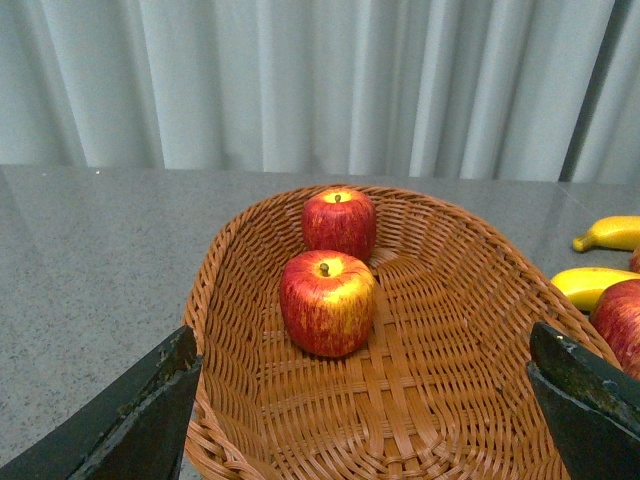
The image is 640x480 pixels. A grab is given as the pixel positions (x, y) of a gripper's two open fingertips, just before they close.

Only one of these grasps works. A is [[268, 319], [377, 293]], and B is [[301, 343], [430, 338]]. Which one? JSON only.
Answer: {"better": "A", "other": "slips"}

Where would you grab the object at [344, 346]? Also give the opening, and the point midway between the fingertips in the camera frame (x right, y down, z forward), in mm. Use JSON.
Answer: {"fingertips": [[266, 308], [389, 305]], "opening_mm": 88, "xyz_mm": [6, 44, 286]}

